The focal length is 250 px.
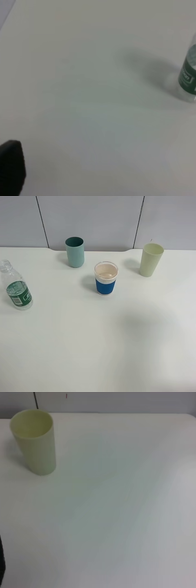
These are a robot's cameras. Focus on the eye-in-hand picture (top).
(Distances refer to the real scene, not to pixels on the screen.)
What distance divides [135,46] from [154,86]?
0.368ft

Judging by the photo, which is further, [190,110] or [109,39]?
[109,39]

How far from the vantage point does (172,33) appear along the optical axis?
0.540 m

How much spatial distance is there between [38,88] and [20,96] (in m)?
0.034

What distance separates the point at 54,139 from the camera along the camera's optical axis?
15.93 inches

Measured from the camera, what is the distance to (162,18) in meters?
0.572

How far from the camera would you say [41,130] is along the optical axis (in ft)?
1.365

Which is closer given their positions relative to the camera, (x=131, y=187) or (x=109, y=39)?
(x=131, y=187)

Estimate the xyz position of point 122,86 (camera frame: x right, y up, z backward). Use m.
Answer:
(0.046, 0.022, -0.462)

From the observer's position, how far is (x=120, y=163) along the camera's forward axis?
373 mm

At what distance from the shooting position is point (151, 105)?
43.2cm

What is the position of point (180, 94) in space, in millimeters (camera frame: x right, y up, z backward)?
(146, 7, -430)

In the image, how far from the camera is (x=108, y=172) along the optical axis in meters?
0.366

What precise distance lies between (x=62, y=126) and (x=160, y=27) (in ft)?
1.039

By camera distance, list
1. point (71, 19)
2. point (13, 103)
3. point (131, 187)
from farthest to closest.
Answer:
1. point (71, 19)
2. point (13, 103)
3. point (131, 187)

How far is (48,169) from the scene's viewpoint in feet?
1.230

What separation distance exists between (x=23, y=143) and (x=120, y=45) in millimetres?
279

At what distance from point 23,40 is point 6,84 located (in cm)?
12.4

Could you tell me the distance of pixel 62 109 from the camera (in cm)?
44.0

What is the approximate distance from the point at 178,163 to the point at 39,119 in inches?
9.34

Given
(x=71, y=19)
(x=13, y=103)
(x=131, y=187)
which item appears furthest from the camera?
(x=71, y=19)

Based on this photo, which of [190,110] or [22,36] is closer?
[190,110]

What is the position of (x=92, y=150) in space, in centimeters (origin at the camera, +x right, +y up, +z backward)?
(-0.8, -8.3, -38.8)
